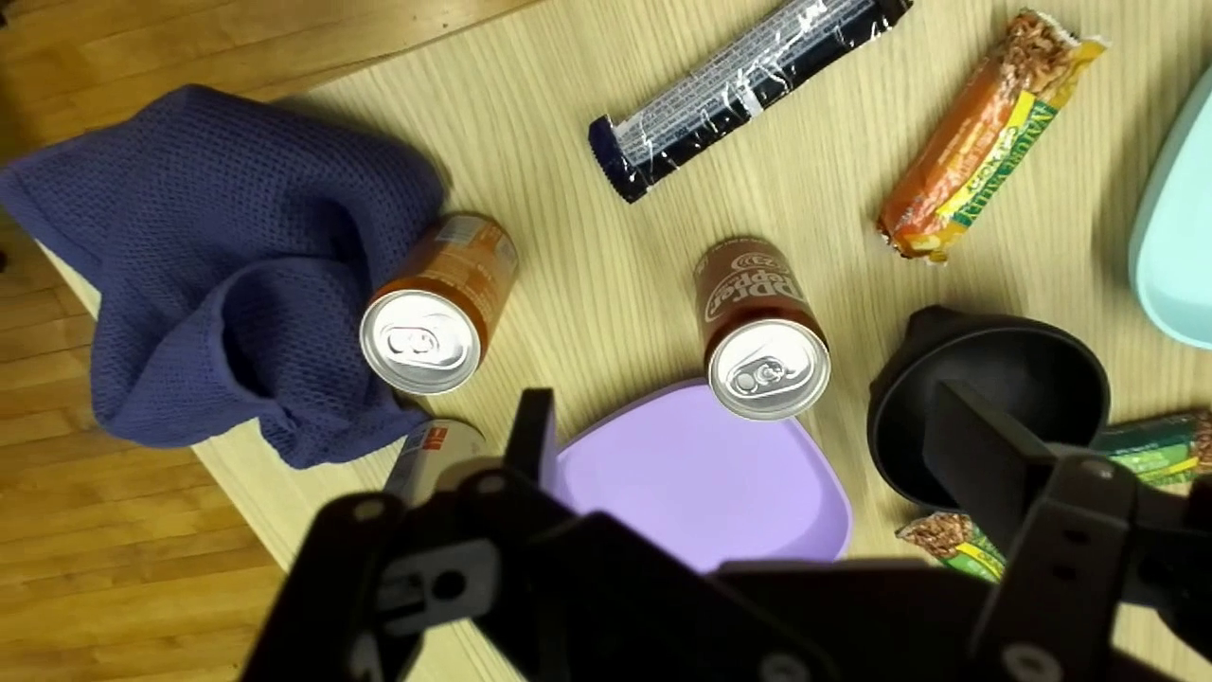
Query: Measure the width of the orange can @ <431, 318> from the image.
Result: Probably around 0.051 m.
